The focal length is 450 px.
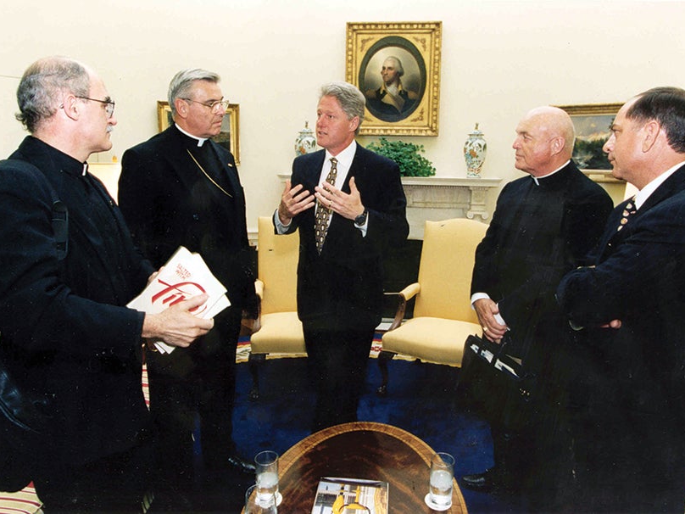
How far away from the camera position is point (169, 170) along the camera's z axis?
1.67m

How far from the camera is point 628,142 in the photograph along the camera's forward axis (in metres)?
1.23

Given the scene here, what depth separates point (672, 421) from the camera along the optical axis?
1.24 metres

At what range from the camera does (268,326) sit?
2.54 m

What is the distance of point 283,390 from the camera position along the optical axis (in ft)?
8.66

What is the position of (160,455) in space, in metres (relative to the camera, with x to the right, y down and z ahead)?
(-0.77, 0.84, 1.89)

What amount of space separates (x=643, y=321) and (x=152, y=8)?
219cm

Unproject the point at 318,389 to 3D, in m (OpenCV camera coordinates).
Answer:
(-0.11, 0.60, 2.03)

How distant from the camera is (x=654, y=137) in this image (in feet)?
3.92

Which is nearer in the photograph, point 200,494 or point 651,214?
point 651,214

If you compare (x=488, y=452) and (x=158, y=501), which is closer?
(x=158, y=501)

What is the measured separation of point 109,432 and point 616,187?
1877 millimetres

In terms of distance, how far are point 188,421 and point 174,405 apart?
11 cm

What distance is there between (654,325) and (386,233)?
3.13 ft

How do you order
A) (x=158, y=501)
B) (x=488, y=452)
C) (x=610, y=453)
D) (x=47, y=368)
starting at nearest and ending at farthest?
(x=47, y=368) < (x=610, y=453) < (x=158, y=501) < (x=488, y=452)

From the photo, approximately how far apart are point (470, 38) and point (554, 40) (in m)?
0.42

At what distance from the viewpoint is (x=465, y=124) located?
2.25m

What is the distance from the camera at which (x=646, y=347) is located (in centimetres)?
126

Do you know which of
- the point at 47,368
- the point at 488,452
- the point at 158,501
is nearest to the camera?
the point at 47,368

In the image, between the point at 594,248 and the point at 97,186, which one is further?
the point at 594,248

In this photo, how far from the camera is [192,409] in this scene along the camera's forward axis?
1929 mm

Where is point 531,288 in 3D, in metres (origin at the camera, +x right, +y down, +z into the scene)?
(0.70, 0.12, 1.65)

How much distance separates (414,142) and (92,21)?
1692mm
